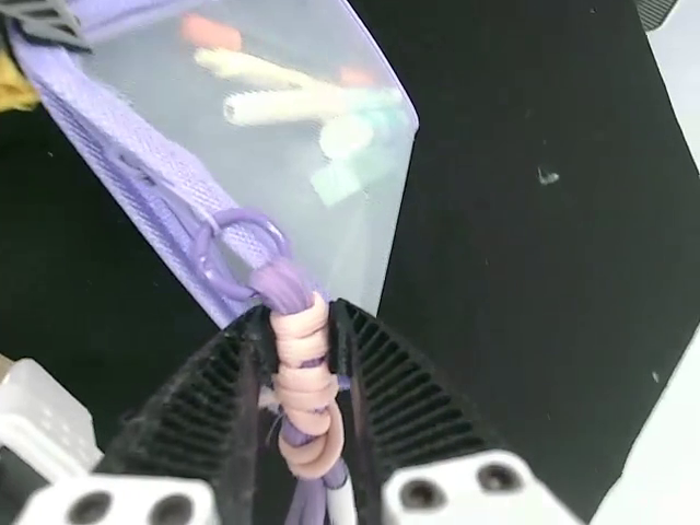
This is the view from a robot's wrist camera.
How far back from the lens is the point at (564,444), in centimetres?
I'd estimate 43.0 centimetres.

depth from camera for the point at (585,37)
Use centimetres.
Maybe 39.0 centimetres.

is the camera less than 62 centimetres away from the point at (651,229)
Yes.

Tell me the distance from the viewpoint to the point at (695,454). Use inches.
Estimated at 19.3 inches.

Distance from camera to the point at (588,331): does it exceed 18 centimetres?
Yes.

